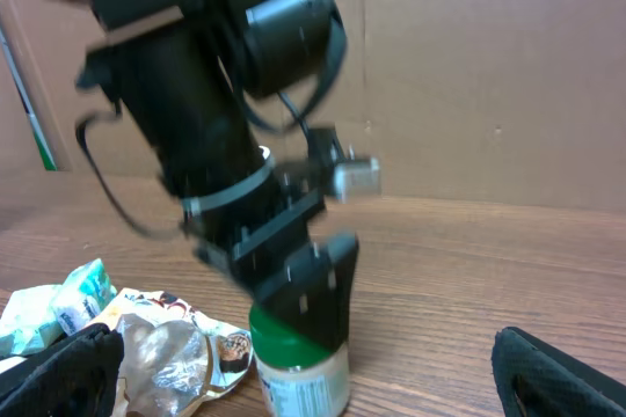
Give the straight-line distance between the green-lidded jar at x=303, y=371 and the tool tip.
about 0.174 m
